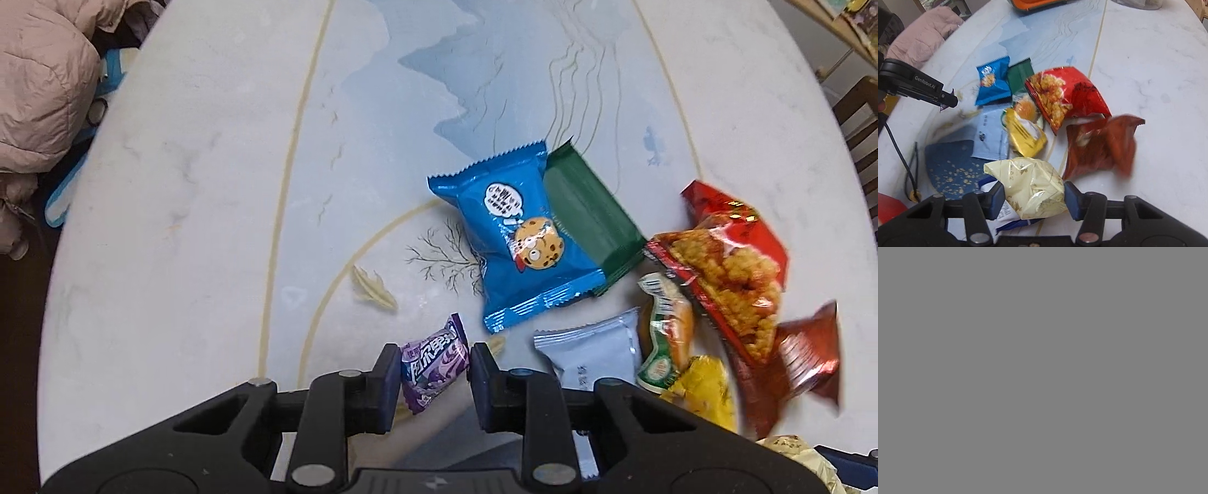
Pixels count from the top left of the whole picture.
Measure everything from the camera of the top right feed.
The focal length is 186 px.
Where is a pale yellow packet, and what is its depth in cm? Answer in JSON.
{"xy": [1031, 178], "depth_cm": 13.3}
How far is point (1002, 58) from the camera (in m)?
0.302
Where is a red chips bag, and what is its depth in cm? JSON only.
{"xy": [1063, 92], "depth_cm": 20.0}
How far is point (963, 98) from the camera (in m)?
0.330
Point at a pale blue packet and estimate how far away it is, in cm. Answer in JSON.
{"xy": [989, 134], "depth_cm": 25.7}
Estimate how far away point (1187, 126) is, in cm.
20.3
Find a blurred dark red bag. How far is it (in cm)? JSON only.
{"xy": [1101, 143], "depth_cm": 17.7}
